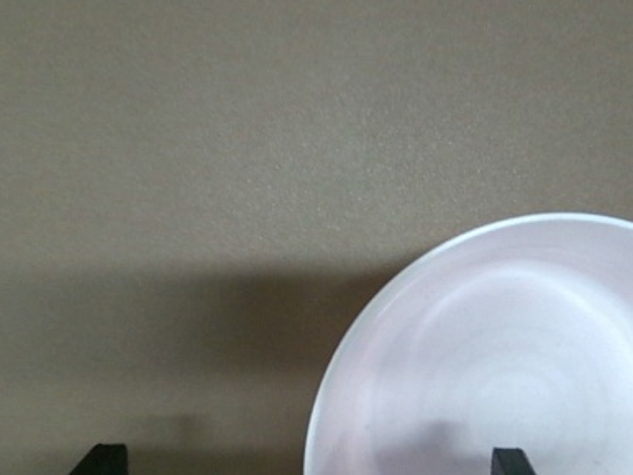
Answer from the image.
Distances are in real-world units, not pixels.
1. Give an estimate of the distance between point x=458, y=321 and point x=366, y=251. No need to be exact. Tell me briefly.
About 3 cm, straight-line.
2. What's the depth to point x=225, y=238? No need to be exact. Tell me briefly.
Close to 19 cm.
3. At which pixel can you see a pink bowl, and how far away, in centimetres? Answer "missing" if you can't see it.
x=560, y=380, 18 cm
